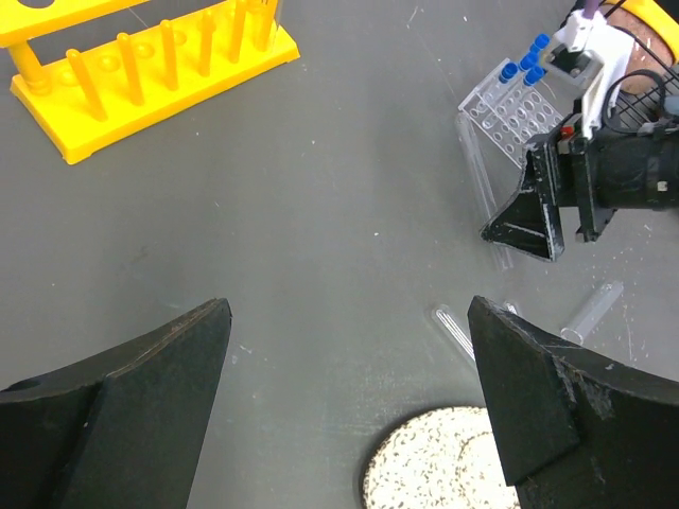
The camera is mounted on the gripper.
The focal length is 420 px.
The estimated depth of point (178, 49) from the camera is 36.1cm.
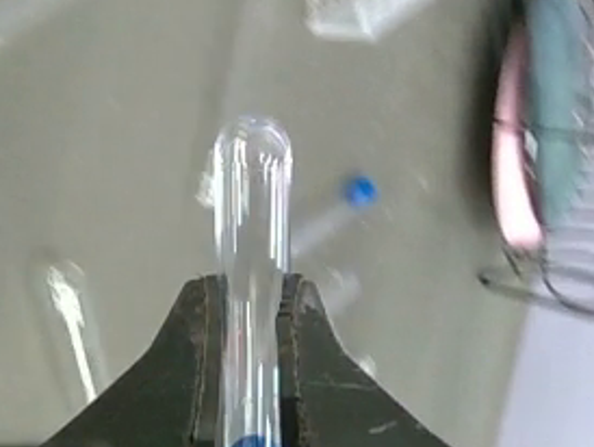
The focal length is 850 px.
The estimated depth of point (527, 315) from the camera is 87.5cm.
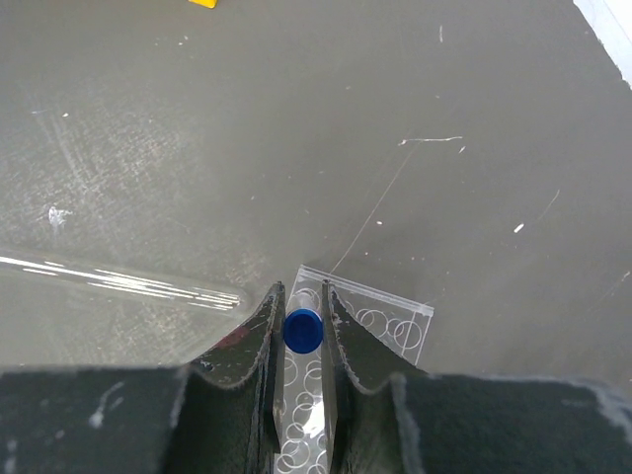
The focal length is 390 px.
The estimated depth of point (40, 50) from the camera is 23.6cm.
